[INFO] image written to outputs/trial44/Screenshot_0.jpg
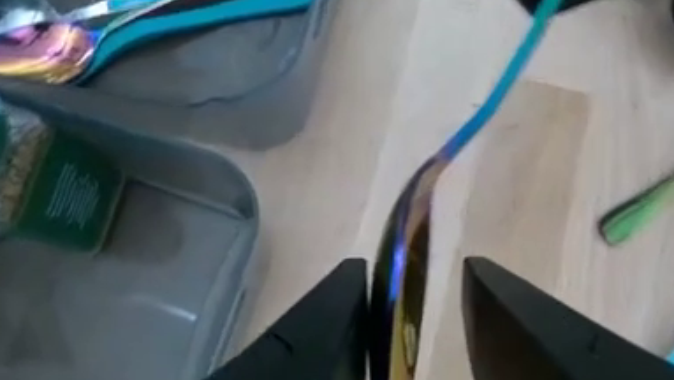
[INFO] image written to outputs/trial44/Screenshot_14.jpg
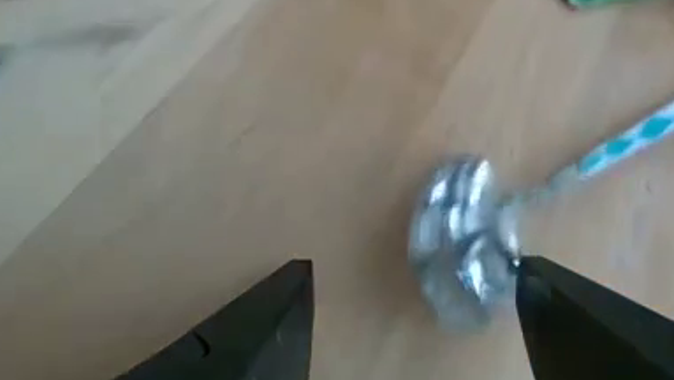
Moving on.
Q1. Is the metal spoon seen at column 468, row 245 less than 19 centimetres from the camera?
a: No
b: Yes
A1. b

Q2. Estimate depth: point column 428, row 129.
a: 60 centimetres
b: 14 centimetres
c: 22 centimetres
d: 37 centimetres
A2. b

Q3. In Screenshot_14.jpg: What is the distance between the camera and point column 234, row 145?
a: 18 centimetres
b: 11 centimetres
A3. b

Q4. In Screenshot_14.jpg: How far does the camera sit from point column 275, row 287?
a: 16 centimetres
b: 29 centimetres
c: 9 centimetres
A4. c

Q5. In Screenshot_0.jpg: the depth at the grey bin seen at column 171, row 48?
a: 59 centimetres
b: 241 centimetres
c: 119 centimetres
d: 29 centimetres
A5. d

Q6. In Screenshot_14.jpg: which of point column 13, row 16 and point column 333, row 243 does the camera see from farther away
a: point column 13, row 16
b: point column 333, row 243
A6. b

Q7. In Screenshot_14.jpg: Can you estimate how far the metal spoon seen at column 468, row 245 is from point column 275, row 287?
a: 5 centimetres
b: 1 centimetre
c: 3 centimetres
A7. a

